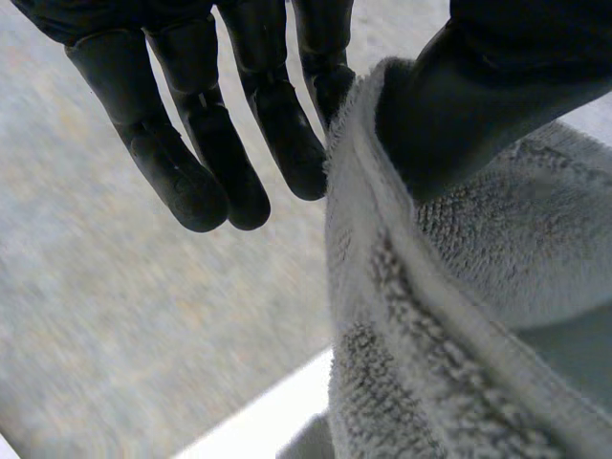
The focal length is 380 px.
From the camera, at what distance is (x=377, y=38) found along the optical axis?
548mm

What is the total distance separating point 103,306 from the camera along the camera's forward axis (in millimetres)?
476

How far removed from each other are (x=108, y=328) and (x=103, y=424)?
0.125 metres

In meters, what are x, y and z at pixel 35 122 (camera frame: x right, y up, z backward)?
(-0.332, 0.135, -0.455)

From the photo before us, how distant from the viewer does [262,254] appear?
519mm

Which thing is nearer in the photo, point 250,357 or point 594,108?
point 250,357

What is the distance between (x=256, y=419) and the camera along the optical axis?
18.74 inches

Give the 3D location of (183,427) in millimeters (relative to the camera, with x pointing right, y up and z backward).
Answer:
(-167, -263, -502)

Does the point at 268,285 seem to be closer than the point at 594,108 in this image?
Yes

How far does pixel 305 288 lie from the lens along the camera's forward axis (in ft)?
1.754

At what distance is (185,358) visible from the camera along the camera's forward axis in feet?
1.641

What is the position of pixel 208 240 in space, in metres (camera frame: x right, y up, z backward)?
(-0.131, -0.010, -0.502)

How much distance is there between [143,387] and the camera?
1.605 feet

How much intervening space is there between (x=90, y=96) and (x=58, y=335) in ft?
0.993

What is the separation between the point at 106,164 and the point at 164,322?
0.216 meters

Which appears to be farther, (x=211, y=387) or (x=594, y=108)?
(x=594, y=108)

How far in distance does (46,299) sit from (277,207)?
31.3 centimetres

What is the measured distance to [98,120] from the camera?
18.48 inches

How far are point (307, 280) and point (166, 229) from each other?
203mm

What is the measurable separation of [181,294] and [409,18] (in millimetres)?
518

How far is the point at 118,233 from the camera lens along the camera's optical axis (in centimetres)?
47.7
